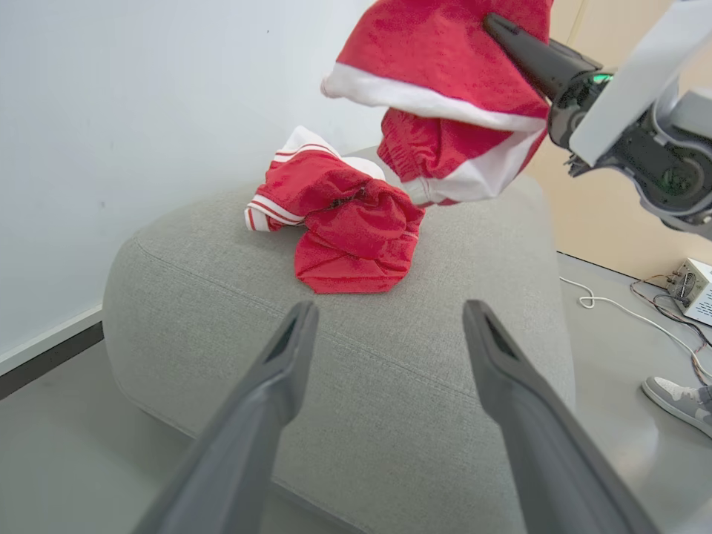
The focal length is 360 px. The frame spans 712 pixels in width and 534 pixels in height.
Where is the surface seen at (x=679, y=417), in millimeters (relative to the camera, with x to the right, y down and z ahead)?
(781, 364, 782)

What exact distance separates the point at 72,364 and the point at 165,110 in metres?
0.472

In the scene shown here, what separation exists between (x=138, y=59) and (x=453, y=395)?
0.666m

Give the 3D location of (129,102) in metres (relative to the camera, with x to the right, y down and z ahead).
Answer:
(-0.358, -0.260, 0.595)

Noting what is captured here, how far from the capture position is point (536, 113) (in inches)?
8.60

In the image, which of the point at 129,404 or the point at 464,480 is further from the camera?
the point at 129,404

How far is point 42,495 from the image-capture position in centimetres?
45.8

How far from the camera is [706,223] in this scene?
0.180 meters

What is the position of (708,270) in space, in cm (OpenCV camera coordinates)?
(137.1, 1.0, 127.7)

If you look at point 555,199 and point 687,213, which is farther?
point 555,199

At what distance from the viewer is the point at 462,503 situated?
12.52 inches

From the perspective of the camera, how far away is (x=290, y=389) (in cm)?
8.6

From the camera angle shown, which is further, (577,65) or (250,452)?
(577,65)

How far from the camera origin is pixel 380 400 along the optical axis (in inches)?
12.82

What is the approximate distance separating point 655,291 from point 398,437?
1.640 metres

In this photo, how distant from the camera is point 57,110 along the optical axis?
1.665 ft

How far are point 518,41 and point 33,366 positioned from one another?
77.9 centimetres

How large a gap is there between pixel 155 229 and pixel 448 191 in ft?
1.167

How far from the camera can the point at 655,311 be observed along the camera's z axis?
1254 mm

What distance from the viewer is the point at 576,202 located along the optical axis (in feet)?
4.904

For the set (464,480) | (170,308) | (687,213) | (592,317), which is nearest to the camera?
(687,213)

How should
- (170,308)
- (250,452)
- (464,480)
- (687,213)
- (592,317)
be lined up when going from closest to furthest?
(250,452)
(687,213)
(464,480)
(170,308)
(592,317)

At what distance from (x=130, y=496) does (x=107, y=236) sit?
415 mm
